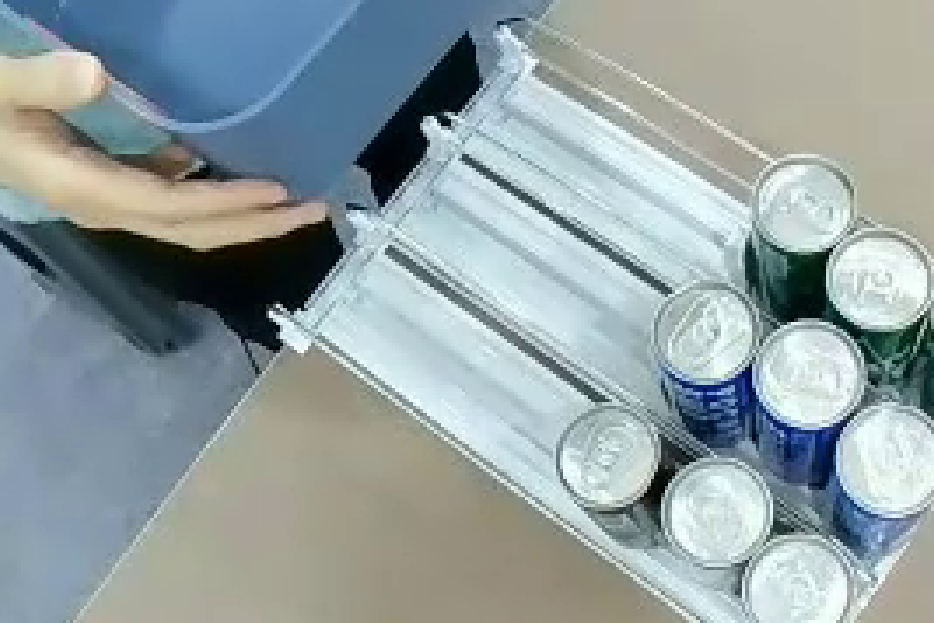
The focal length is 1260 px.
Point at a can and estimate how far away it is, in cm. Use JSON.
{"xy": [806, 365], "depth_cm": 55.8}
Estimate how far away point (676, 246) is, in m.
0.736
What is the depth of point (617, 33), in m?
0.789
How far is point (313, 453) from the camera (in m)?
0.769
